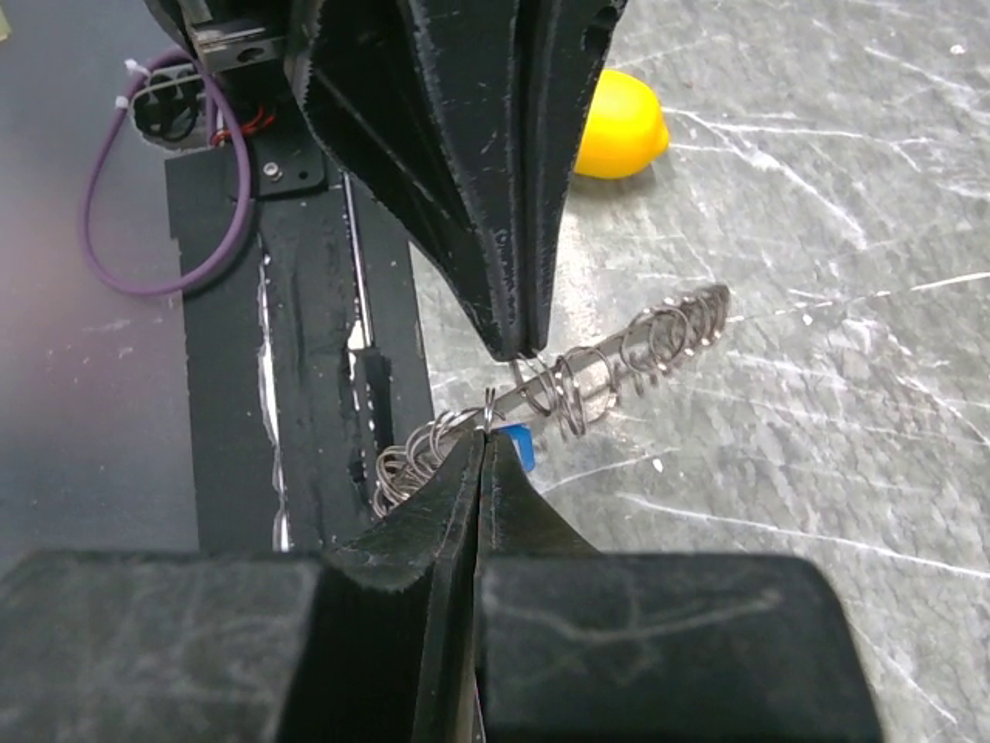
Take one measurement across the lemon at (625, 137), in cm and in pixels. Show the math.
Actual size ≈ 6.0 cm
Endpoints: (615, 178), (640, 83)
Apparent size = √((640 - 615)² + (178 - 83)²) = 98 px
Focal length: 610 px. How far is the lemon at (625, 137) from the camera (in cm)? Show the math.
Distance from the camera = focal length · actual size / apparent size = 610 · 6.0 / 98 = 37.3 cm
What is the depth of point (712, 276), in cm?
41.3
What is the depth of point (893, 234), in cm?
41.8
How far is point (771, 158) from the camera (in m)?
0.435
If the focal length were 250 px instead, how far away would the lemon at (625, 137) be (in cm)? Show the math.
Distance from the camera = focal length · actual size / apparent size = 250 · 6.0 / 98 = 15.3 cm
